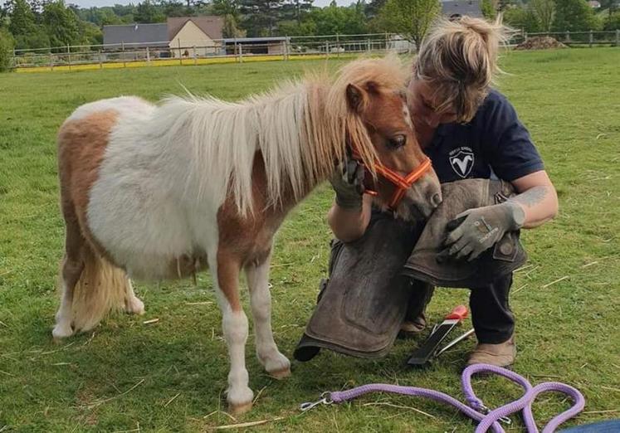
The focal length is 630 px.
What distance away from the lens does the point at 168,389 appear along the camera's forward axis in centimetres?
287

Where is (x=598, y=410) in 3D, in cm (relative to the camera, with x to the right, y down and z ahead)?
(117, 79, 255)

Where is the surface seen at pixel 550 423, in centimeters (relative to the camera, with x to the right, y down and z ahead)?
(92, 79, 240)

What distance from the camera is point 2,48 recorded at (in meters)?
27.0

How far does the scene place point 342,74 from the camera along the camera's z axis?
247 centimetres

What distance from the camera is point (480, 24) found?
8.77 ft

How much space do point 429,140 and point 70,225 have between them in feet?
6.39

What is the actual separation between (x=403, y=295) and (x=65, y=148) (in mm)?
1944

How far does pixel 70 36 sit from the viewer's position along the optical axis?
5969 cm

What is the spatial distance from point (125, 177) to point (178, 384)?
996 mm

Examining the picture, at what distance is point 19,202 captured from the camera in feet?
19.6

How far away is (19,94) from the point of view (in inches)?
609

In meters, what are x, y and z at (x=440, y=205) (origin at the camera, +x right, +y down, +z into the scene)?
(0.56, -0.05, 2.72)

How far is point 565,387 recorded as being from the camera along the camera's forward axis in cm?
267

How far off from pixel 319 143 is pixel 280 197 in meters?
0.30

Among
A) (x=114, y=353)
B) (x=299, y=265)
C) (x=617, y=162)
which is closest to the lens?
(x=114, y=353)

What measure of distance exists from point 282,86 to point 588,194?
152 inches

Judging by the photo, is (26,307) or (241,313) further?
(26,307)

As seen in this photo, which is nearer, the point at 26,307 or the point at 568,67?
the point at 26,307

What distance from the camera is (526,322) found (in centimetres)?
337

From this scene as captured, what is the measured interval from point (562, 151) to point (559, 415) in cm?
543

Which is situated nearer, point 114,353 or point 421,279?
point 421,279

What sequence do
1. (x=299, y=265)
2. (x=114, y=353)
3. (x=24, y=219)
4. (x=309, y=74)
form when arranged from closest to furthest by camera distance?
(x=309, y=74)
(x=114, y=353)
(x=299, y=265)
(x=24, y=219)
